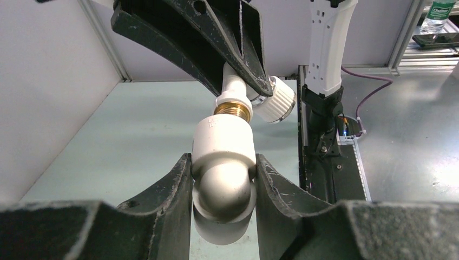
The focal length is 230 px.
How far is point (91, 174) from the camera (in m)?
0.63
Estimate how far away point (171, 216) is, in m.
0.07
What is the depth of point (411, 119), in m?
0.61
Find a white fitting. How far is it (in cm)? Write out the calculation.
Pixel: (223, 161)
Opposite edges: (223, 114), (223, 244)
Size in the image = 244 - 114 = 130 px
Real size ~ 7.0 cm
Distance = focal length * real size / size in the image = 230 * 7.0 / 130 = 12.4 cm
